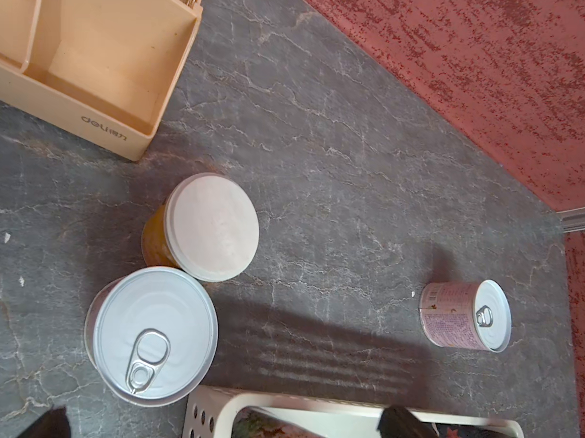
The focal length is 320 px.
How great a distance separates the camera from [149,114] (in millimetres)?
254

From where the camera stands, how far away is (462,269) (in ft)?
1.710

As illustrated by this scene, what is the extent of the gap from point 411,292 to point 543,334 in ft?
1.130

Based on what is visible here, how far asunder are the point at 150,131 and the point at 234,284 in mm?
139

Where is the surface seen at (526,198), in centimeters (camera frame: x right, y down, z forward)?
(41.8, -3.2, 70.5)

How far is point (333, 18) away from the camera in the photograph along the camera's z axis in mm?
483

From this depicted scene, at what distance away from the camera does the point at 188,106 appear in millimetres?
290

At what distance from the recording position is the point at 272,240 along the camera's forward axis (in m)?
0.319

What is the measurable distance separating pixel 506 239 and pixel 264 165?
48.0 centimetres

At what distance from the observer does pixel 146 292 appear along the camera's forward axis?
0.580 feet

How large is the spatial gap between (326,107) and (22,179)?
1.070 ft

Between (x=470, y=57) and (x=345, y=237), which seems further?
(x=470, y=57)

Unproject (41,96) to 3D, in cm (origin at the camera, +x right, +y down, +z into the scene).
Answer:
(-16.0, -7.4, 18.4)

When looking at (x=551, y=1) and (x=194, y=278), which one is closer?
(x=194, y=278)

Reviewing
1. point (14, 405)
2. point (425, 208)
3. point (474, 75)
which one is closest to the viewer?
point (14, 405)

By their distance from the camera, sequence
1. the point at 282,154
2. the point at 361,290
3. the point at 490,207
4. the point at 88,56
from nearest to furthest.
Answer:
1. the point at 88,56
2. the point at 282,154
3. the point at 361,290
4. the point at 490,207

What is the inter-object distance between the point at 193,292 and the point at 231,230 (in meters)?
0.045

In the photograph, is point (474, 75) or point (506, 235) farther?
point (506, 235)

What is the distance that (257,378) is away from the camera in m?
0.276

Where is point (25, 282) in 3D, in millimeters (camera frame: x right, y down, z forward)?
(-177, 39, 182)

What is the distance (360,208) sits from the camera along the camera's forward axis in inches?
16.15

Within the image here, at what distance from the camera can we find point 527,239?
2.197ft

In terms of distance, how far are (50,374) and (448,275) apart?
484mm
